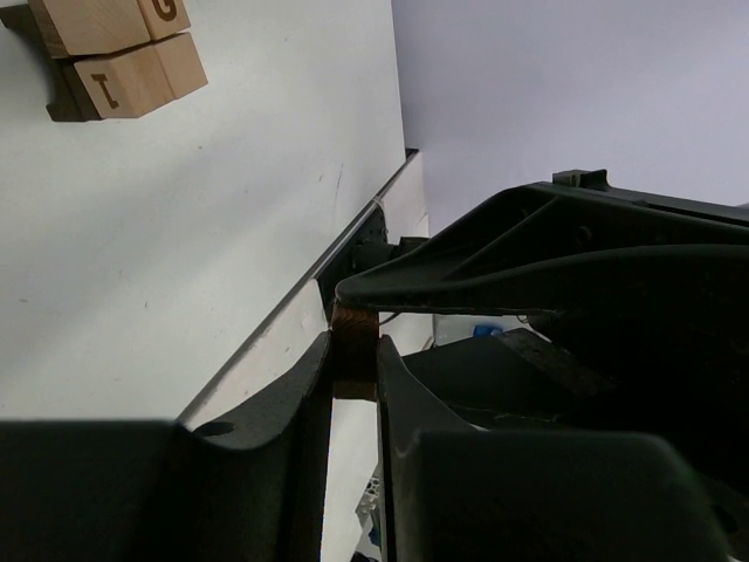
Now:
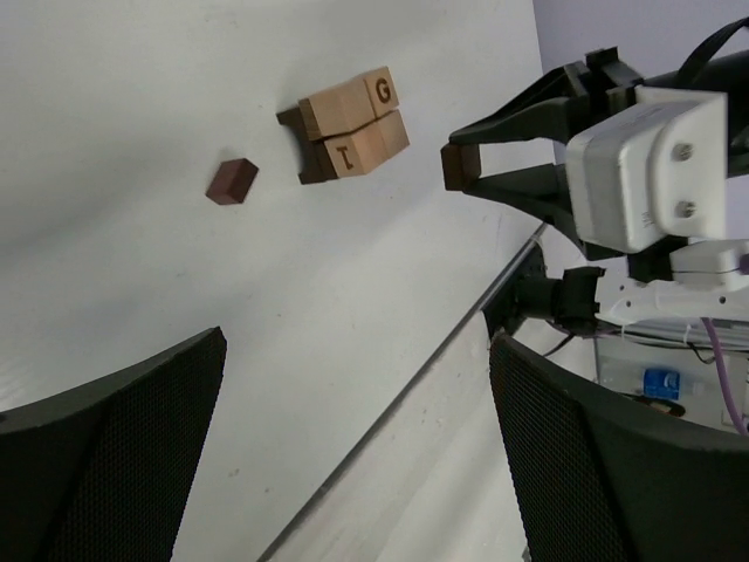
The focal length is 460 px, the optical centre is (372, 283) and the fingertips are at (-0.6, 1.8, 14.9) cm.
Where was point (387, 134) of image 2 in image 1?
[172, 65]
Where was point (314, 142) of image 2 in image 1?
[59, 61]
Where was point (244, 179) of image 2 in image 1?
out of view
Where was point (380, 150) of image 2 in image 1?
[161, 87]
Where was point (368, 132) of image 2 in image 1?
[138, 59]
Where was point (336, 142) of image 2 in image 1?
[90, 66]
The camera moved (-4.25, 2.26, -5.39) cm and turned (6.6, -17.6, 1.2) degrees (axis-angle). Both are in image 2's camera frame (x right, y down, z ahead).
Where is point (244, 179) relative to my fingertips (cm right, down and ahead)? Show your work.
In image 1: out of view, so can't triangulate
Depth ≈ 31.0 cm
Right of the camera = (x - centre x) × depth / focal length = (244 - 372) × 31.0 / 460 = -8.6 cm
Down from the camera = (y - centre y) × depth / focal length = (179 - 283) × 31.0 / 460 = -7.0 cm
Offset = (right, down, depth) - fingertips = (-8.6, -7.0, 31.0) - (-0.6, 1.8, 14.9) = (-8.0, -8.8, 16.1) cm
Would closing now pinch that exact spot? no
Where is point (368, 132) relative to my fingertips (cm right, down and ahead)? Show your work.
In image 1: (138, 59)
Lens distortion: small
Without the rotation = (138, 59) rotated by (-6.6, 17.6, -1.2) degrees = (299, 142)
Disparity in x = 299 - 368 = -69 px
Pixels from centre = 299 - 372 = -73 px
Depth = (focal length × move right - pixels from centre × move ahead) / disparity = (460 × (-4.25) - (-73) × (-5.39)) / (-69) = (-1955 - 393.47) / (-69) = -2348.47 / (-69) = 34.0 cm
Right of the camera = (x - centre x) × depth / focal length = (368 - 372) × 34.0 / 460 = -0.3 cm
Down from the camera = (y - centre y) × depth / focal length = (132 - 283) × 34.0 / 460 = -11.2 cm
Offset = (right, down, depth) - fingertips = (-0.3, -11.2, 34.0) - (-0.6, 1.8, 14.9) = (0.3, -13.0, 19.1) cm
Would closing now pinch that exact spot? no
